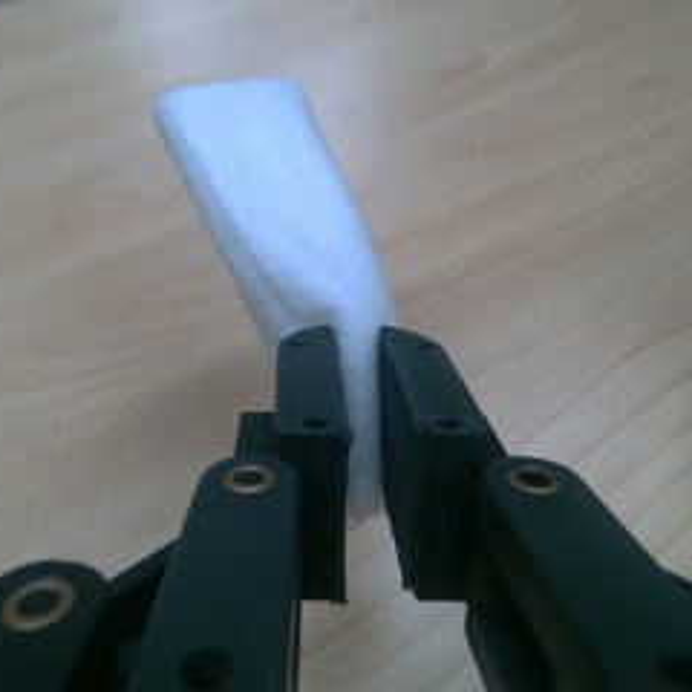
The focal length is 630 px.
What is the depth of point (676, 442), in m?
0.164
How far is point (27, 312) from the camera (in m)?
0.193
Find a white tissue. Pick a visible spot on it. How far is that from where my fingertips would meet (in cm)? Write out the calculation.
Where the fingertips would meet: at (348, 381), depth: about 11.2 cm
White tissue: at (286, 229), depth: about 9.7 cm
Forward = object depth - fingertip depth = 9.7 - 11.2 = -1.5 cm
Right of the fingertips: about -1.1 cm
Down from the fingertips: about -2.5 cm
Straight-line distance = sqrt(forward^2 + right^2 + down^2) = sqrt((-1.5)^2 + (-1.1)^2 + (-2.5)^2) = 3.1 cm
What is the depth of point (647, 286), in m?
0.196
